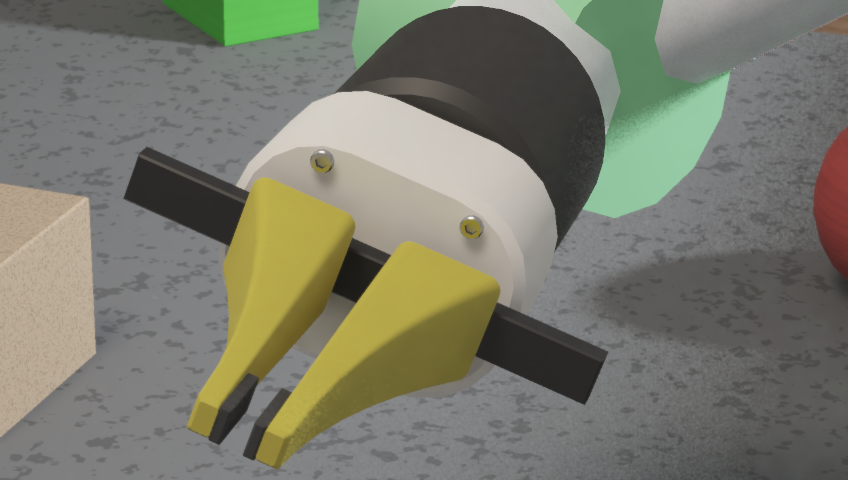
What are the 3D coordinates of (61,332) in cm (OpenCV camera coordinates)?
(-12.0, 3.1, 102.8)

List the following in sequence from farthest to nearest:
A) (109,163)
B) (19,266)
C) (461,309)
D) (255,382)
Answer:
1. (109,163)
2. (19,266)
3. (461,309)
4. (255,382)

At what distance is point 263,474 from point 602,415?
4.57 inches

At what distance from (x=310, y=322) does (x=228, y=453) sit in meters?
0.358

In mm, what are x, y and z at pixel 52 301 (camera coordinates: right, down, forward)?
(-121, 20, 1019)

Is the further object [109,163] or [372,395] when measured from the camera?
[109,163]

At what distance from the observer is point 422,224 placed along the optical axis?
2.119 ft

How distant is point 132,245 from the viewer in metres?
1.141

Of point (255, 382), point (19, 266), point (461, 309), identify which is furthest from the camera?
point (19, 266)

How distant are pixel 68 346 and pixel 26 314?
0.036 meters

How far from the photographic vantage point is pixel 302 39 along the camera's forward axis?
1345 mm

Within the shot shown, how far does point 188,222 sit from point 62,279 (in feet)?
1.240

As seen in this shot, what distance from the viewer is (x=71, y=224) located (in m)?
1.023

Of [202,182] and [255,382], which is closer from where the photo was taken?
[255,382]

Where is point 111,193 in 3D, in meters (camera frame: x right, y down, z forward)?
(-0.119, -0.018, 1.186)

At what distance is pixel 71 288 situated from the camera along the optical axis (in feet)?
3.381

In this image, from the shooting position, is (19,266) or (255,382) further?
(19,266)

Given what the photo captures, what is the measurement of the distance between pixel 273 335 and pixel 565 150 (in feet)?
0.419

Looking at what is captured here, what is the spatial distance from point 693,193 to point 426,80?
0.520 metres

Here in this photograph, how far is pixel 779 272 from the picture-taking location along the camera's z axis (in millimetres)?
1120

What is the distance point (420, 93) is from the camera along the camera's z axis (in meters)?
0.676

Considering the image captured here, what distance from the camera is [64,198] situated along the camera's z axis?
103.1 centimetres

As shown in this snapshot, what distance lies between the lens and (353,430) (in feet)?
3.297
